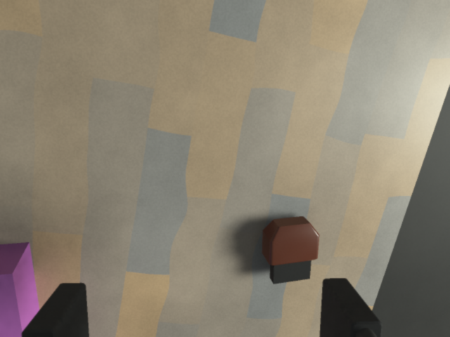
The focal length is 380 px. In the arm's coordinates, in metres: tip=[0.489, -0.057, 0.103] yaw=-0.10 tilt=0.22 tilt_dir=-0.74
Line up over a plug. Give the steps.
Plug: pixel (290, 248)
Where the gripper would land: (185, 236)
Offset right in the image ≈ 0.048 m
Offset up in the image ≈ -0.004 m
Image right, in the arm's axes = (cos(yaw), sin(yaw)) = (cos(-0.10), sin(-0.10)) = (0.995, -0.100)
Image up, in the arm's axes = (-sin(yaw), cos(yaw)) = (0.100, 0.995)
Move = offset right * image right + offset up * image up = 0.048 * (0.995, -0.100) + (-0.004) * (0.100, 0.995) = (0.047, -0.009) m
Target = tip + move = (0.489, -0.057) + (0.047, -0.009) = (0.536, -0.066) m
Distance to move = sqrt(0.047^2 + (-0.009)^2) = 0.048 m
Already lined up (within 0.02 m)? 0.048 >= 0.02, so no
